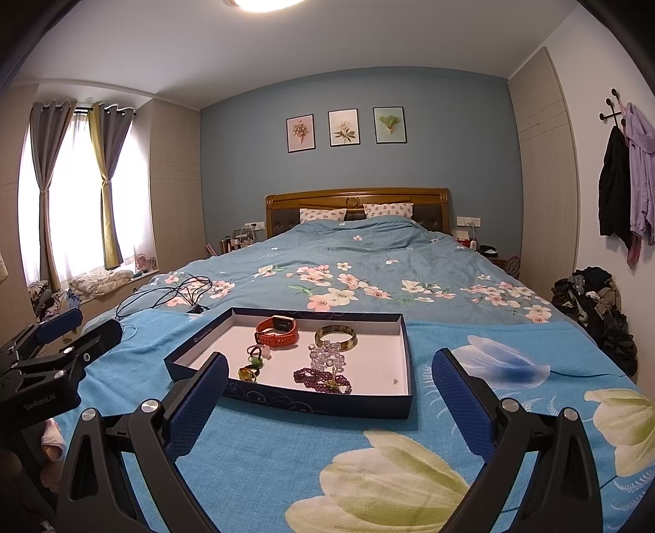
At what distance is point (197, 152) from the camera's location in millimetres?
2489

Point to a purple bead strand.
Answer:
(320, 378)

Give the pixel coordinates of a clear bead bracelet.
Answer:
[328,358]

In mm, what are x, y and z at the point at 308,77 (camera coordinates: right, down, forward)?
(-212, -2199, 2006)

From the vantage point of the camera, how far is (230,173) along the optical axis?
2539 millimetres

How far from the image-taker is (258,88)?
214.8 centimetres

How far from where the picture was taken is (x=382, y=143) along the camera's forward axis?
6.878 ft

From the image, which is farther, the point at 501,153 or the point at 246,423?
the point at 501,153

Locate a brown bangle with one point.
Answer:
(335,337)

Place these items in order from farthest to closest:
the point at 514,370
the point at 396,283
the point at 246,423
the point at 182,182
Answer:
the point at 182,182 → the point at 396,283 → the point at 514,370 → the point at 246,423

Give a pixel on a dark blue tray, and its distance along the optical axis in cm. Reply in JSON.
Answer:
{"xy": [310, 403], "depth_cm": 22.6}

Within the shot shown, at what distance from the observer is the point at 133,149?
179.9 centimetres

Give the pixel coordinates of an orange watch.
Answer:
(276, 331)

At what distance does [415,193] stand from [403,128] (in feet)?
2.203

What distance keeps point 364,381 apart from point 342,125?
97.94 inches

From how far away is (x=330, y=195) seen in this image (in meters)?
2.299

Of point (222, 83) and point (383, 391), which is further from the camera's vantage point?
point (222, 83)

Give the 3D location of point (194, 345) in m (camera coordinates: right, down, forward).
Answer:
(-0.200, 0.090, 0.328)

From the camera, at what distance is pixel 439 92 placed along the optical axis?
1.769 meters

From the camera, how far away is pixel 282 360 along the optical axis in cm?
32.6

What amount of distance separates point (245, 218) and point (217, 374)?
2822 mm

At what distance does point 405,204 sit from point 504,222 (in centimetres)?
109.1
